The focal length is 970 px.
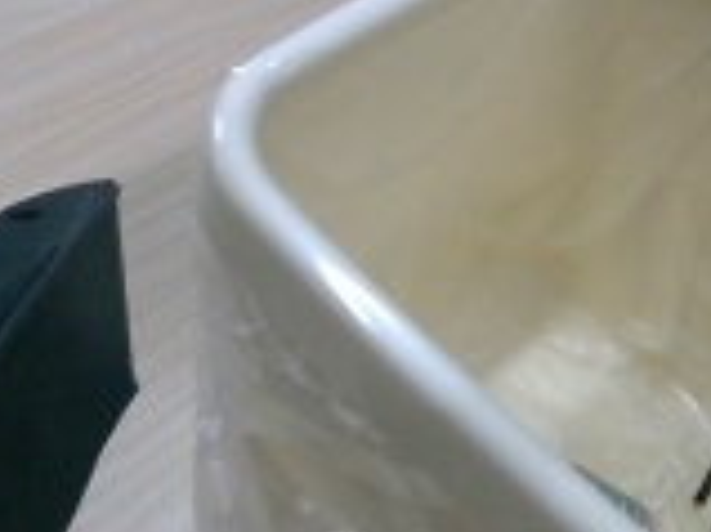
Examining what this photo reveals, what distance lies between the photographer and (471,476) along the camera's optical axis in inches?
5.67

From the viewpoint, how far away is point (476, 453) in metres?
0.142

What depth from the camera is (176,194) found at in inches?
13.87

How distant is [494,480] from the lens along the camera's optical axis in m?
0.142

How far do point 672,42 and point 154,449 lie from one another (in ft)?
0.618

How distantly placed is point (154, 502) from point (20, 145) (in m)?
0.147

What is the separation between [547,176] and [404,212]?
0.190ft

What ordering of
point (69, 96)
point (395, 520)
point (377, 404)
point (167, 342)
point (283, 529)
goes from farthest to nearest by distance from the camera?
1. point (69, 96)
2. point (167, 342)
3. point (283, 529)
4. point (395, 520)
5. point (377, 404)

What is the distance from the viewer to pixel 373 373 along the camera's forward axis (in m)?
0.149

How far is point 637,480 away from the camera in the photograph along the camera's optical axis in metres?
0.301

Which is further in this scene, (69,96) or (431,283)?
(69,96)

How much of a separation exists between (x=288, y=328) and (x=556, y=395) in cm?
17.5

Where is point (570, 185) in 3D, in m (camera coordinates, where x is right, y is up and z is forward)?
(0.067, 0.025, 0.298)

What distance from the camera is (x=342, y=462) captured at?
17.3 centimetres

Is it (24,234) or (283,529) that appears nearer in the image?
(24,234)

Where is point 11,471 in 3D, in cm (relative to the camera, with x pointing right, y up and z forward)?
(-2.6, -1.6, 7.7)

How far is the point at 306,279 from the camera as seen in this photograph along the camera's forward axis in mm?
152

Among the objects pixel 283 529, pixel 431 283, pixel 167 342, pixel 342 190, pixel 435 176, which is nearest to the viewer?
pixel 283 529

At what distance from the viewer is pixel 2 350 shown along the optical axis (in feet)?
0.241

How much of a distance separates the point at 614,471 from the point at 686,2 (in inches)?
5.65

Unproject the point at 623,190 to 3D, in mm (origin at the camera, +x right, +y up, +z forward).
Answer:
(83, 24, 294)

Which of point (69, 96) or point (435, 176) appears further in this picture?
point (69, 96)

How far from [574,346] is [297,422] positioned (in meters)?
0.172
